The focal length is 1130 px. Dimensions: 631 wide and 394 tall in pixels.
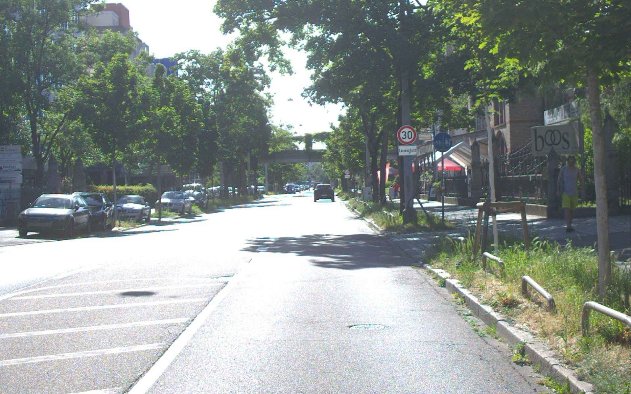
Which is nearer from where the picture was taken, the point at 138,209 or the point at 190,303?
the point at 190,303

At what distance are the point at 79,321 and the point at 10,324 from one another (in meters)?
0.70

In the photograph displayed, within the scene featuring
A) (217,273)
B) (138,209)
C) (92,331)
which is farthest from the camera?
(138,209)

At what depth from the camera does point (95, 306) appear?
13.1 metres

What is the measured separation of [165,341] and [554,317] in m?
3.54

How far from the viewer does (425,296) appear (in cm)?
1415

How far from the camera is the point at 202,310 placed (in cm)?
1260

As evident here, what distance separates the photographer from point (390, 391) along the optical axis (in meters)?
7.99

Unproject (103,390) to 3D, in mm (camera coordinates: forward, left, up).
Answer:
(8020, 1497, -1399)

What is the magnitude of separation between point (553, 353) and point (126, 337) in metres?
3.96

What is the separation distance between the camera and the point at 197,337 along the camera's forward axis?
10507 millimetres

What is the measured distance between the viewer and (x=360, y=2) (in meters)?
33.9

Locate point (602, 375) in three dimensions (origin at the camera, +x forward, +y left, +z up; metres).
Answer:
(7.65, -1.97, -1.23)

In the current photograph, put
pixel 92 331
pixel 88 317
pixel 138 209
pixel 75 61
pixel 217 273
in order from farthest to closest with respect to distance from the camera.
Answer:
pixel 75 61, pixel 138 209, pixel 217 273, pixel 88 317, pixel 92 331

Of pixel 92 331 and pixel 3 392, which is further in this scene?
pixel 92 331

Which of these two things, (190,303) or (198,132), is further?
(198,132)

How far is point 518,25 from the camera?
10.1 metres

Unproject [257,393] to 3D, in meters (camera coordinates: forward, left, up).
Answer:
(7.78, 0.39, -1.38)

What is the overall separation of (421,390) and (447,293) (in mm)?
6693

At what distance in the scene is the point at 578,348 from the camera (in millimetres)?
8810

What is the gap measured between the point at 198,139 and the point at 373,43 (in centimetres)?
3563

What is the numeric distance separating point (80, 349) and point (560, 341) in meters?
4.10

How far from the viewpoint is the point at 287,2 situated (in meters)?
36.1
